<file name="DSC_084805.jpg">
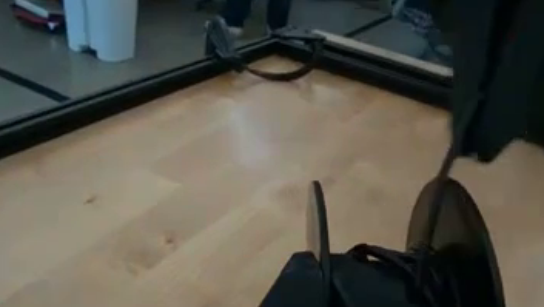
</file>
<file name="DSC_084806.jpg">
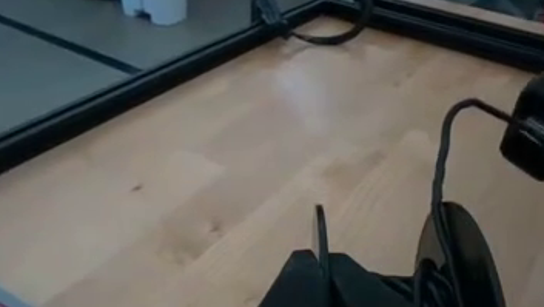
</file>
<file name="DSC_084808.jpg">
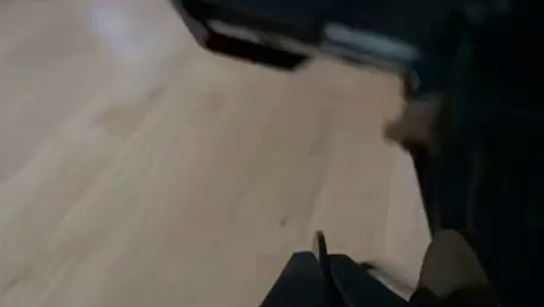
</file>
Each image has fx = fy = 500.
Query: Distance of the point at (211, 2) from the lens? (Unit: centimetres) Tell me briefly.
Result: The depth is 9.2 cm.
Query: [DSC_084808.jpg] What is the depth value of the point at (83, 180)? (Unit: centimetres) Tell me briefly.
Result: Somewhere near 29.9 cm.
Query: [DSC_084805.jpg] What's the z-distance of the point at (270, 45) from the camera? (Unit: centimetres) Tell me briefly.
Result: Depth: 69.8 cm.
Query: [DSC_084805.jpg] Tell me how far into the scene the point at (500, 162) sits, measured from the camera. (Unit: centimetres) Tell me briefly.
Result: 50.9 cm.
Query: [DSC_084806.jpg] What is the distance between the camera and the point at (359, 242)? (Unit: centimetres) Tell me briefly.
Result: The point at (359, 242) sits about 32.3 cm away.
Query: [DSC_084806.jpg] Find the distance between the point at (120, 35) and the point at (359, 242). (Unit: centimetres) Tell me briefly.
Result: Close to 255.8 cm.
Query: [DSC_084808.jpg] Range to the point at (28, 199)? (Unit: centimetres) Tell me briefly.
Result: The depth is 28.0 cm.
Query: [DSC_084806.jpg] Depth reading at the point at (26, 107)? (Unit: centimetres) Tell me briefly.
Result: It's 200.2 cm away.
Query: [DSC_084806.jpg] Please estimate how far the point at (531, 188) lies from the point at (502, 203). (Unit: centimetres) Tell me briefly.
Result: roughly 3.3 cm
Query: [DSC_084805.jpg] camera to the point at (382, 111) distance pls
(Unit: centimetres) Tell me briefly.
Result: It's 58.8 cm away.
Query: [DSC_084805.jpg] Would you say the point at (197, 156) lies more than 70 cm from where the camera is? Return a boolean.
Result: false
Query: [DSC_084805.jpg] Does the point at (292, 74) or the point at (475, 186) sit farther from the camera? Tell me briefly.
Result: It would be the point at (292, 74).
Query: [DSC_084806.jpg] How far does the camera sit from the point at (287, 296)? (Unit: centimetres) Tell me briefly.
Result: Close to 8.1 cm.
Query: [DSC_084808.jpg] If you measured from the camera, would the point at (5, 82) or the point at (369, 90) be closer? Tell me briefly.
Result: The point at (5, 82) is closer to the camera.
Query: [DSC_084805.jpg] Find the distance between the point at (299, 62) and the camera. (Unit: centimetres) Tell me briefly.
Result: Somewhere near 69.3 cm.
